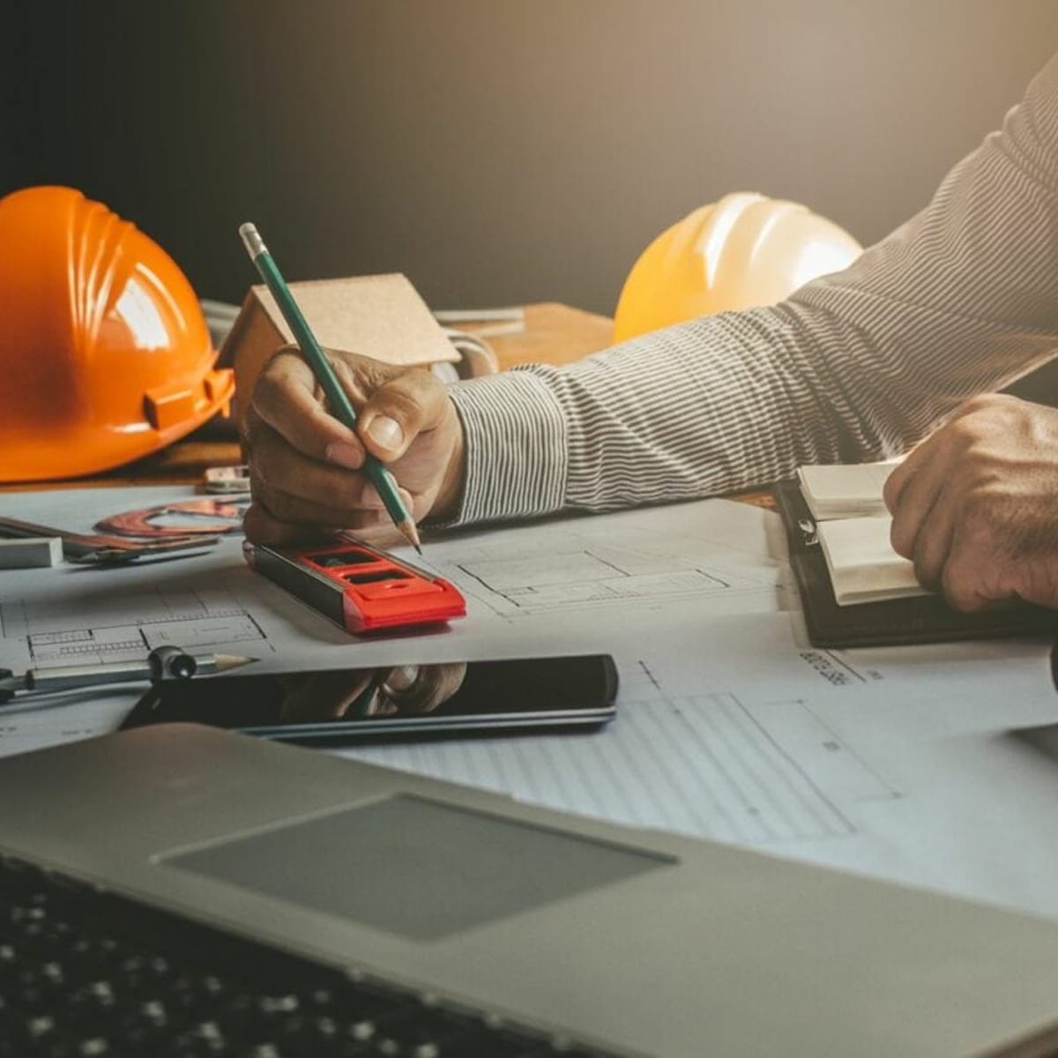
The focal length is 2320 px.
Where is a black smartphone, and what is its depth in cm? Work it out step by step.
Pixel: (392, 700)
Opposite edges: (126, 718), (613, 692)
Apparent size = √((613 - 126)² + (718 - 692)²) = 488 px
Physical size ≈ 14.8 cm
Distance = focal length × physical size / apparent size = 2320 × 14.8 / 488 = 70.4 cm
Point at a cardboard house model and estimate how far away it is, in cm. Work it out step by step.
Pixel: (339, 326)
Opposite edges: (228, 334), (493, 368)
Apparent size = √((493 - 228)² + (368 - 334)²) = 267 px
Physical size ≈ 13.5 cm
Distance = focal length × physical size / apparent size = 2320 × 13.5 / 267 = 117.3 cm
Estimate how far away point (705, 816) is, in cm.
63.2
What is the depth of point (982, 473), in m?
0.801
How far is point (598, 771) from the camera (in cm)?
66.4
